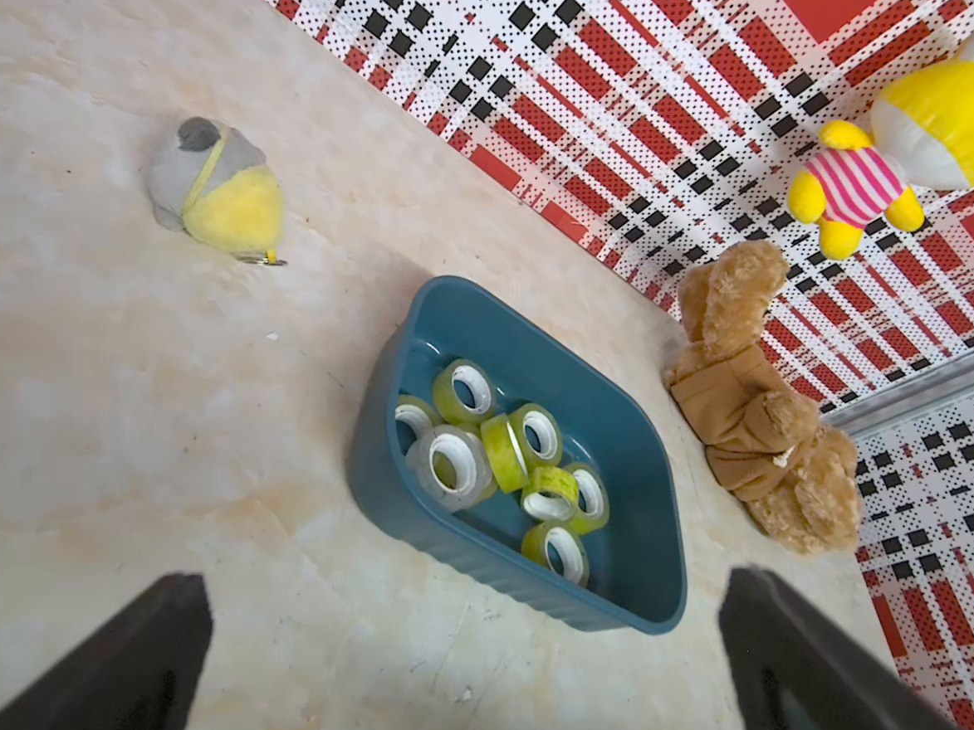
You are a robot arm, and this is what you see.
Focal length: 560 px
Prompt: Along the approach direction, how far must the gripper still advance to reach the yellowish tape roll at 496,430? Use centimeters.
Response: Close to 24.2 cm.

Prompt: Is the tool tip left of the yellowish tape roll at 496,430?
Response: yes

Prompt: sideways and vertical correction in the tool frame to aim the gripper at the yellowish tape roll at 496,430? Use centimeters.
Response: Shift 2.3 cm to the right and 17.2 cm down.

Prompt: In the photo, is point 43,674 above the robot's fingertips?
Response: No.

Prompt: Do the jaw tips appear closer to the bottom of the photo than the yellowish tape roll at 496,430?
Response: Yes.

